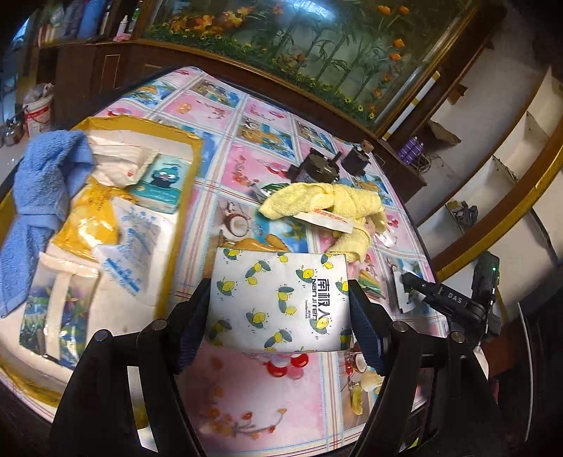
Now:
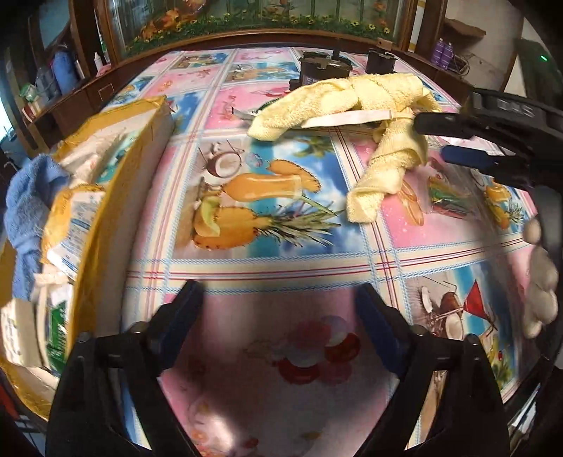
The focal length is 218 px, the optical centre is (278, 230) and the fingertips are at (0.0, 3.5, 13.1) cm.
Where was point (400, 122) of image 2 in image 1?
[355, 233]
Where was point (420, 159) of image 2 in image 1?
[360, 258]
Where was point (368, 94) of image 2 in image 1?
[342, 202]
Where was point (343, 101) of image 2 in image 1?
[324, 203]
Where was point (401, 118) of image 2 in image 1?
[357, 229]
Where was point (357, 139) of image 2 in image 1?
[322, 231]
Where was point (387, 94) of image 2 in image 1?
[354, 206]
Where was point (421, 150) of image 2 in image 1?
[362, 254]
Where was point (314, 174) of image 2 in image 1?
[292, 252]
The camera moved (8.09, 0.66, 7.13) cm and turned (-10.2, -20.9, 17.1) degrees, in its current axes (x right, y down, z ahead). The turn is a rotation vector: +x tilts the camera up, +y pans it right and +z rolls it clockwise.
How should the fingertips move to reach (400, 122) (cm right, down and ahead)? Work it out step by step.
In image 1: (355, 233)
Lens distortion: too large to triangulate
Depth by eye ≈ 15.0 cm
Right of the camera ≈ 10.5 cm
Down from the camera ≈ -9.3 cm
From the fingertips = (right, down, depth) − fingertips = (10.5, -9.3, 15.0) − (0.0, 3.5, 13.1) = (10.5, -12.8, 1.9) cm
Between the fingers? no
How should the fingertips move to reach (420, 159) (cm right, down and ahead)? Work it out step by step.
In image 1: (360, 258)
Lens distortion: too large to triangulate
Depth by eye ≈ 14.6 cm
Right of the camera ≈ 11.8 cm
Down from the camera ≈ -5.9 cm
From the fingertips = (right, down, depth) − fingertips = (11.8, -5.9, 14.6) − (0.0, 3.5, 13.1) = (11.8, -9.4, 1.5) cm
Between the fingers? no
